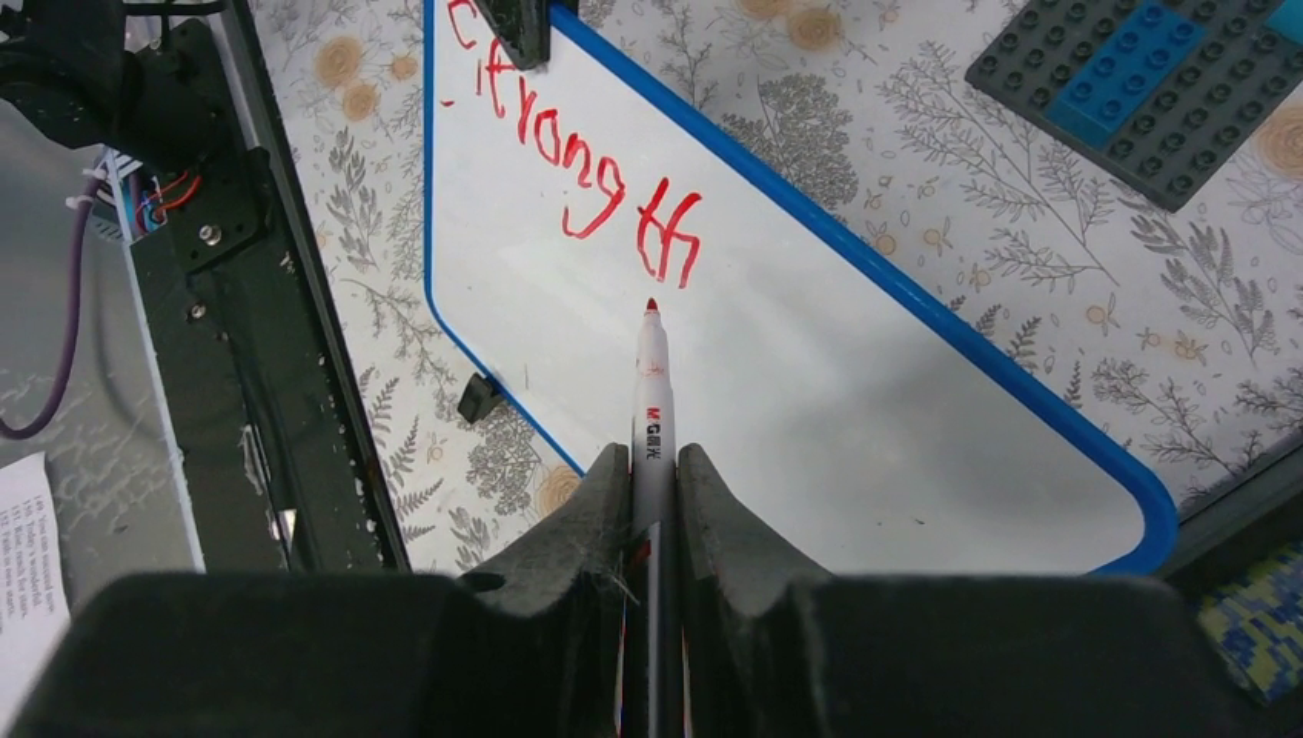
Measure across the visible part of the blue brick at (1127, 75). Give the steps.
True span ≈ 3.2 cm
Opposite edges: (1100, 50), (1148, 95)
Apparent span = sqrt((1148 - 1100)^2 + (95 - 50)^2) = 66 px
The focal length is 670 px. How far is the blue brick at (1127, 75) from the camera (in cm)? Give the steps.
Depth = focal length * true span / apparent span = 670 * 3.2 / 66 = 32.5 cm
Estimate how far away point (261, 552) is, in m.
0.414
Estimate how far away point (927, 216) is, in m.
0.357
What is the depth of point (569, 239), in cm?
26.3
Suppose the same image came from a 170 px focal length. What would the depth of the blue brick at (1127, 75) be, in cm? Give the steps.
Depth = focal length * true span / apparent span = 170 * 3.2 / 66 = 8.2 cm
